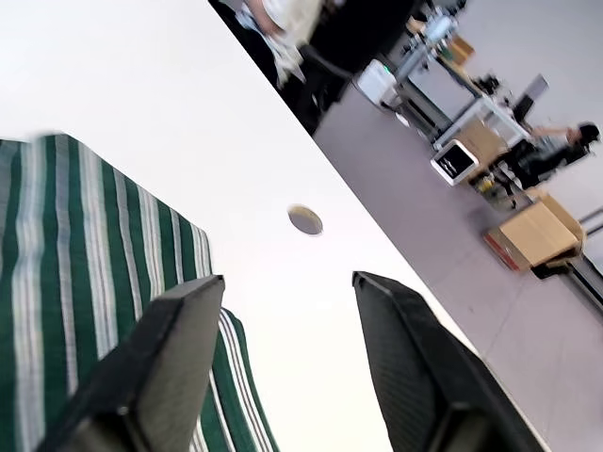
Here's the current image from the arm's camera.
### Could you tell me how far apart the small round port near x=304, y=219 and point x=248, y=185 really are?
3.1 in

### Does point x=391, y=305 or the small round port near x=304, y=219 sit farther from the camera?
the small round port near x=304, y=219

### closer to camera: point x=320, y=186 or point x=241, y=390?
point x=241, y=390

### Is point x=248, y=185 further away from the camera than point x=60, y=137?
yes

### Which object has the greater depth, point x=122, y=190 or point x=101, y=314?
point x=122, y=190

